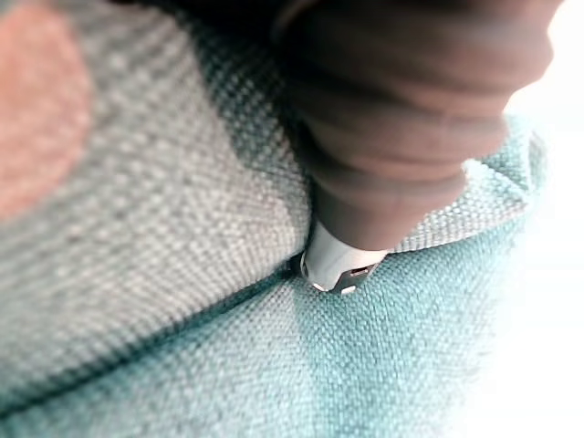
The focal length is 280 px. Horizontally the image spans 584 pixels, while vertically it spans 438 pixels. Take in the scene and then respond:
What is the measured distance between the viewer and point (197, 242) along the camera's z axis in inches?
2.46

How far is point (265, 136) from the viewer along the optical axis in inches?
2.58

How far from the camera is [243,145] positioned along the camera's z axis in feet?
0.208

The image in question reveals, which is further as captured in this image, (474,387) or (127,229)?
(474,387)

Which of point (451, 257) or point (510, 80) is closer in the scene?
point (510, 80)

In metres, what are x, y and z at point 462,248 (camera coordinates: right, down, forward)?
(0.053, 0.007, 0.088)

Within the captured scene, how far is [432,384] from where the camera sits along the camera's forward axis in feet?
0.267

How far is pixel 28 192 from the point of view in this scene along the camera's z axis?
0.044m

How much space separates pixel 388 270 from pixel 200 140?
6.7 centimetres

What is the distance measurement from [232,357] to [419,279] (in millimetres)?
60

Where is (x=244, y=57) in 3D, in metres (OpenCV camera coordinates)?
(-0.011, -0.036, 0.058)

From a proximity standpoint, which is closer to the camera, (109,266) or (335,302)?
(109,266)

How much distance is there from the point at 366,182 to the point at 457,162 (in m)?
0.018

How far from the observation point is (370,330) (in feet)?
0.273

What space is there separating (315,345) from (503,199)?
0.070 m

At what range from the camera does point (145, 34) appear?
0.047 meters

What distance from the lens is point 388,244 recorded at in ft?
0.223

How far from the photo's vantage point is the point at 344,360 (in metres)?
0.081

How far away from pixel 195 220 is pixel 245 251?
0.016m

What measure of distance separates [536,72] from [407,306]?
64 millimetres

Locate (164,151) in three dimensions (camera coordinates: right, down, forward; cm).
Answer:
(-2.6, -1.5, 5.4)
